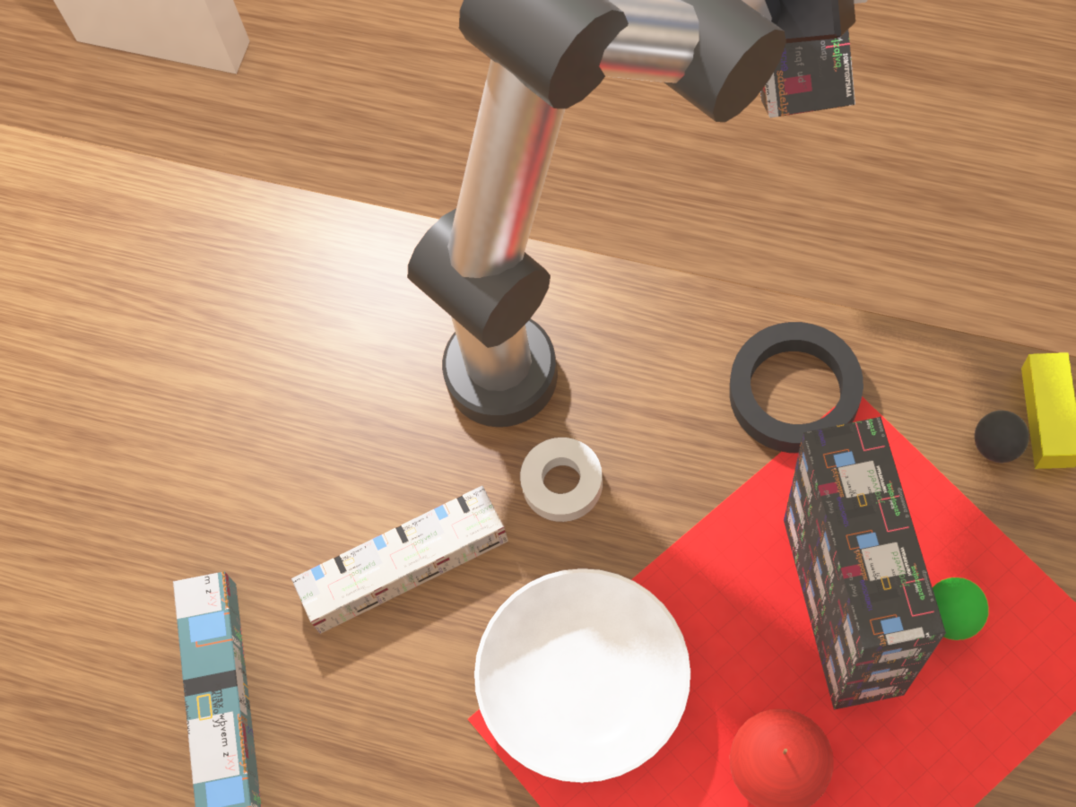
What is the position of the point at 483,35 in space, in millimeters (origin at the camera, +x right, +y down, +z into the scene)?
(-34, -231, 997)

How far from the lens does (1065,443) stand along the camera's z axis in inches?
50.11

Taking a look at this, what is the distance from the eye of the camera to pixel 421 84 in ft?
7.486

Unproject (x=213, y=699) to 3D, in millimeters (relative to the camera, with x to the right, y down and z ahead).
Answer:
(-252, 230, 1235)

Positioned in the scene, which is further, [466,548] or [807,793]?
[466,548]

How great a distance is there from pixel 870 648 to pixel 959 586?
0.196m

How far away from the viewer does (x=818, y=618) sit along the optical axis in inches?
47.92

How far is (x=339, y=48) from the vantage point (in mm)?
2315

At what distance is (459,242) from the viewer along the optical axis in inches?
44.77

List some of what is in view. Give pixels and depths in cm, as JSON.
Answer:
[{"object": "ball", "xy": [961, 607], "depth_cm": 121.0}]

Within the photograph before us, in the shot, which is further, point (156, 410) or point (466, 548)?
point (156, 410)

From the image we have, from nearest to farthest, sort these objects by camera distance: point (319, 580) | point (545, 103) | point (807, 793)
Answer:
point (545, 103), point (807, 793), point (319, 580)

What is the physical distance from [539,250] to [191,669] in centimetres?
46.7

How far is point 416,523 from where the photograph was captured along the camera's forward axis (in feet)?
4.194

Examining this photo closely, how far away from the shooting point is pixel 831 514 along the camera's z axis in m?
1.088

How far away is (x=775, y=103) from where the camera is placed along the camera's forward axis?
1285mm

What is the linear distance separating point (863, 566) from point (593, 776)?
0.271 m

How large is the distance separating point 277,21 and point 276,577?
1262mm
